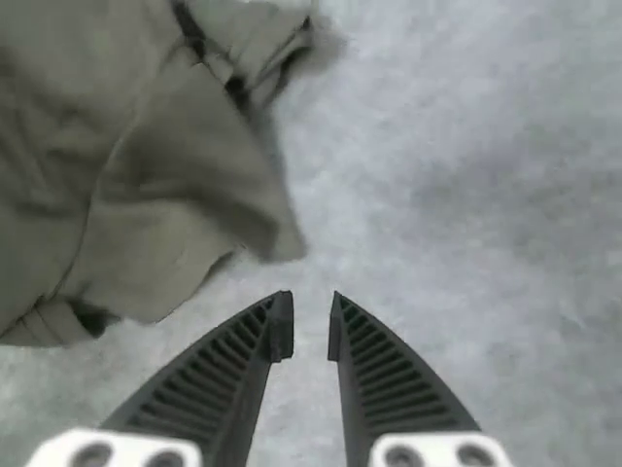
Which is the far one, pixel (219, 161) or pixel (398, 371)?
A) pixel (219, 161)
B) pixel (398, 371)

A) pixel (219, 161)

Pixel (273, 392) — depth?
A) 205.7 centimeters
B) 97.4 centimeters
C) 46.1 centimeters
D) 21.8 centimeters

D) 21.8 centimeters

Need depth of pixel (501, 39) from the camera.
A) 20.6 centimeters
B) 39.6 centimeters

A) 20.6 centimeters

